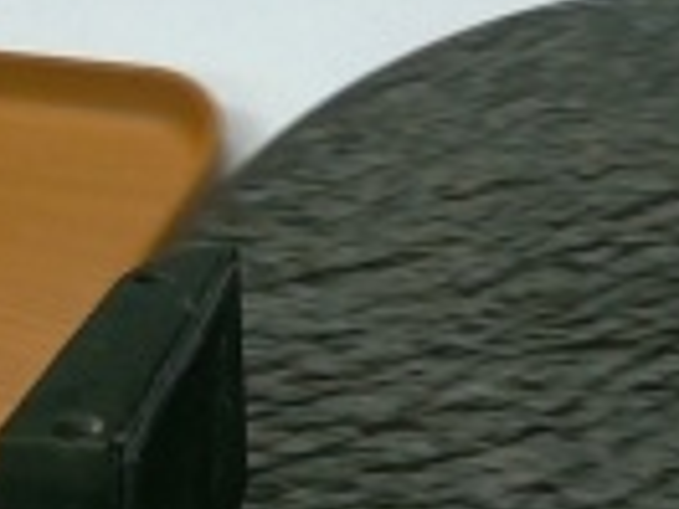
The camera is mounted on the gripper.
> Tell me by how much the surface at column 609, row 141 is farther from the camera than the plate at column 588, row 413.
41 mm farther.
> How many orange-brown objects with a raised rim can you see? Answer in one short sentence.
I can see one orange-brown object with a raised rim.
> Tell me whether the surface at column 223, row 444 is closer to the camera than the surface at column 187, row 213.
Yes
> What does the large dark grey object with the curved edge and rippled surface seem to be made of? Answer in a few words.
Slate or a slate-like material.
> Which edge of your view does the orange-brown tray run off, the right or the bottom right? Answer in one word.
Left.
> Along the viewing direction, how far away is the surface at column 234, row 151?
Estimated at 279 mm.
